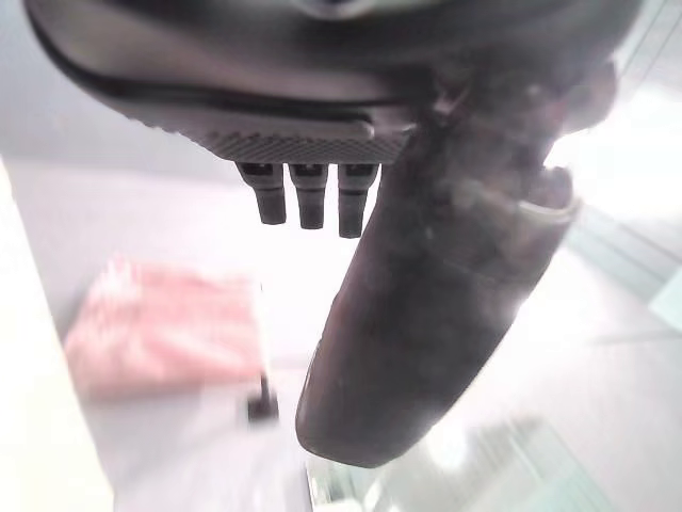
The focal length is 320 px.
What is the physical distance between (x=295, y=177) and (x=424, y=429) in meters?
0.105

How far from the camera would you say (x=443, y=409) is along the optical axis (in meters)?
0.075

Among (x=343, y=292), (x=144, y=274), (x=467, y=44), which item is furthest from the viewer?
(x=144, y=274)

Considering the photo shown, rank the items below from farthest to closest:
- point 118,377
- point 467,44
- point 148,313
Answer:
1. point 148,313
2. point 118,377
3. point 467,44

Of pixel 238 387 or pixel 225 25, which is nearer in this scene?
pixel 225 25

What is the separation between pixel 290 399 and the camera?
2.239 feet

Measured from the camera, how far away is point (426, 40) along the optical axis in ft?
0.142

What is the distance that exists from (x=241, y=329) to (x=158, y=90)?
71.5 cm

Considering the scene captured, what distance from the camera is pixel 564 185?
53mm

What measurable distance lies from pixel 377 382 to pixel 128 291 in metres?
0.837

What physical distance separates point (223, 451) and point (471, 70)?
0.666m

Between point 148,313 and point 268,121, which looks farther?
point 148,313

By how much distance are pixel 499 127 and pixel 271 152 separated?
52mm

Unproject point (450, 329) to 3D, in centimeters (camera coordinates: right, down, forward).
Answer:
(2.1, 1.2, 6.2)

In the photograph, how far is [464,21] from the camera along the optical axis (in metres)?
0.041

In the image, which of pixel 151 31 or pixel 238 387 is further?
pixel 238 387

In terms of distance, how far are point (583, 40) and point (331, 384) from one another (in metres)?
0.081

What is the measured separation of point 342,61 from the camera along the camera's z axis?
1.89 inches

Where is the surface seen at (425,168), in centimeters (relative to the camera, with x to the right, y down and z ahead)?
(1.4, -1.7, 5.3)

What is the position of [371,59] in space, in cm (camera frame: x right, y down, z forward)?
(0.4, -3.1, 4.7)

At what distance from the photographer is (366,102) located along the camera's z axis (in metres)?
0.055

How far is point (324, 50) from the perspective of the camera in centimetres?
4.7

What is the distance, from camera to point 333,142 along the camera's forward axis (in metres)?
0.071
